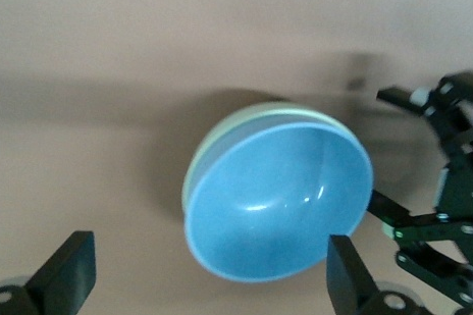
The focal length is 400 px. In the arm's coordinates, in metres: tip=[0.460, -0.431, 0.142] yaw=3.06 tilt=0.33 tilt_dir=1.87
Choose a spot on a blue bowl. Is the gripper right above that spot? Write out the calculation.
Blue bowl: pixel (279, 173)
Spot straight below the gripper: (201, 154)
Error right in the image ~ 0.061 m
Error up in the image ~ -0.048 m
Image right, in the arm's axes = (cos(yaw), sin(yaw)) = (cos(3.06), sin(3.06)) = (-0.997, 0.082)
Image up, in the arm's axes = (-sin(yaw), cos(yaw)) = (-0.082, -0.997)
Move = error right * image right + error up * image up = 0.061 * (-0.997, 0.082) + (-0.048) * (-0.082, -0.997) = (-0.057, 0.053) m
Target = tip + move = (0.460, -0.431) + (-0.057, 0.053) = (0.403, -0.378) m
Length of the move = sqrt((-0.057)**2 + 0.053**2) = 0.078 m
Lined up (within 0.02 m)? 0.078 >= 0.02, so no
